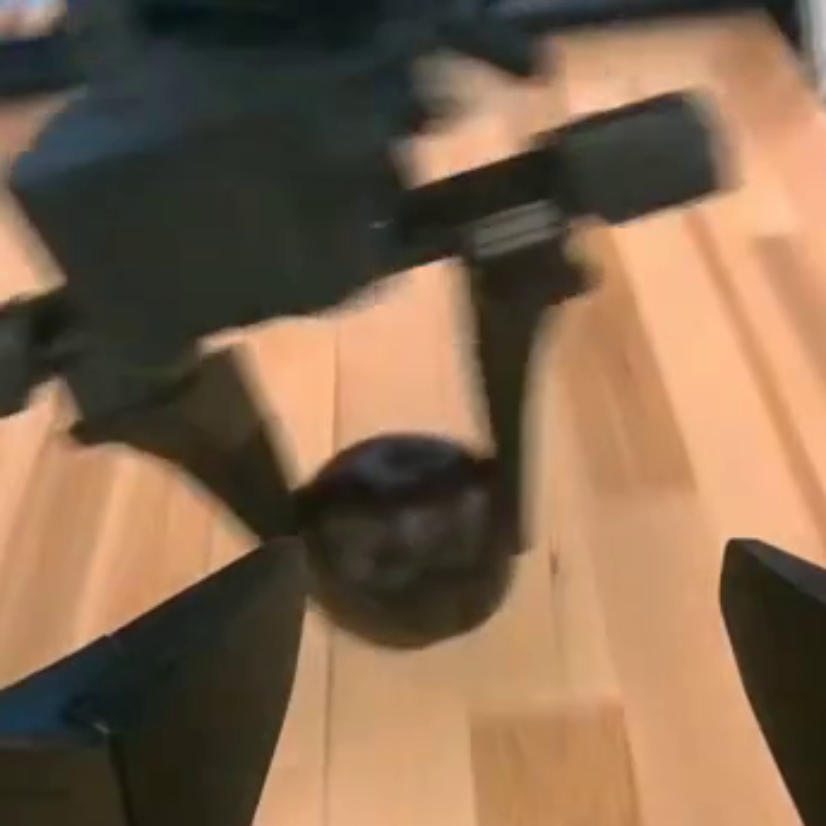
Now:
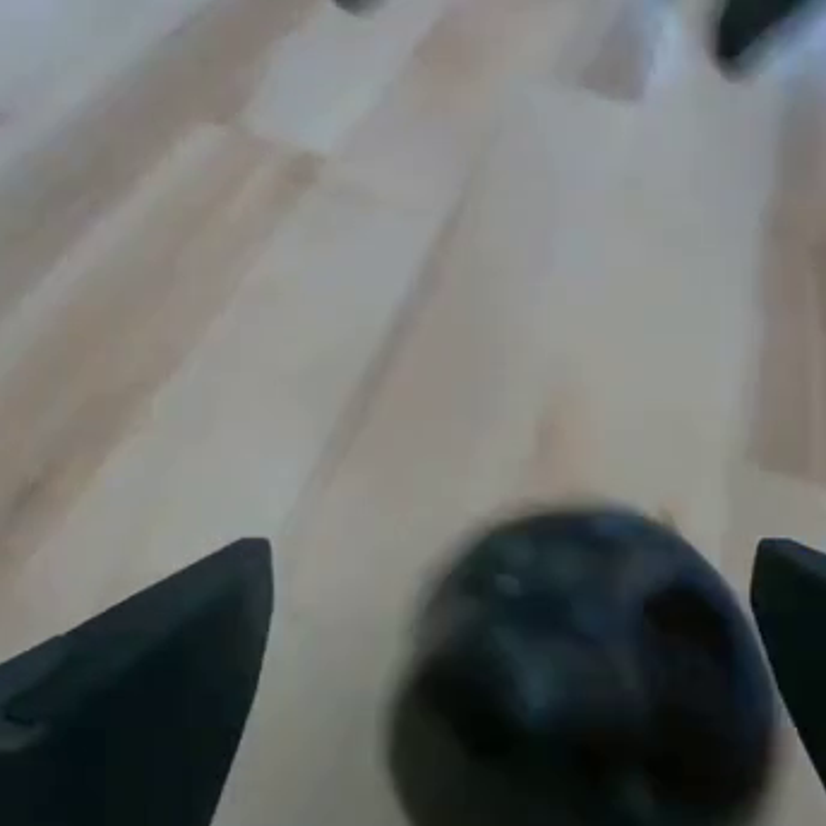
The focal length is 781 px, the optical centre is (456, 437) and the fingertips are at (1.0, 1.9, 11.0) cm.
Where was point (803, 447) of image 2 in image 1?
[619, 468]
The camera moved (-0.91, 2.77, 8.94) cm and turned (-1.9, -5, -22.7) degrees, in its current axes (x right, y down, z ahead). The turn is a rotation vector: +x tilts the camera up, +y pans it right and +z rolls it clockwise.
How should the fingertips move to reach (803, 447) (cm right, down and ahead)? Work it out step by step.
In image 1: (619, 468)
Lens distortion: small
Without the rotation = (619, 468) rotated by (1.9, 5, 22.7) degrees = (669, 518)
Parallax in x = 669 - 803 = -134 px
Pixels from centre = 669 - 456 = 213 px
Depth = (focal length * move right - pixels from centre * move ahead) / parallax = (781 * (-0.91) - 213 * 8.94) / (-134) = (-710.71 - 1904.22) / (-134) = -2614.93 / (-134) = 19.5 cm
Right of the camera = (x - centre x) * depth / focal length = (803 - 456) * 19.5 / 781 = 8.7 cm
Down from the camera = (y - centre y) * depth / focal length = (447 - 437) * 19.5 / 781 = 0.2 cm
Offset = (right, down, depth) - fingertips = (8.7, 0.2, 19.5) - (1.0, 1.9, 11.0) = (7.7, -1.7, 8.5) cm
Between the fingers? no
